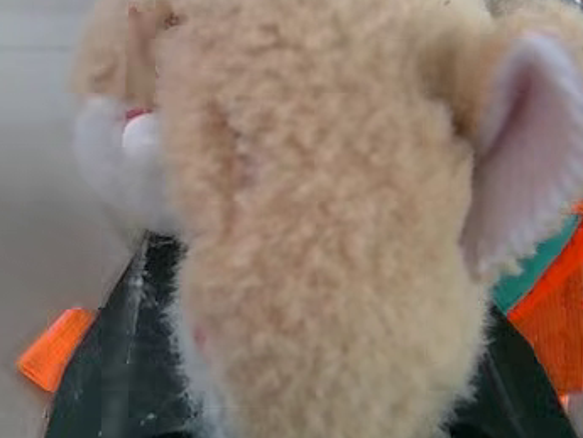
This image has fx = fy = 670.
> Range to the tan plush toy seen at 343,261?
Roughly 5.6 centimetres from the viewpoint.
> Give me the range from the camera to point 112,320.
Its depth is about 6.4 centimetres.
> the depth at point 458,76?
Depth: 6.0 centimetres.
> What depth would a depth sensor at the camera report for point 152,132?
Roughly 6.8 centimetres from the viewpoint.
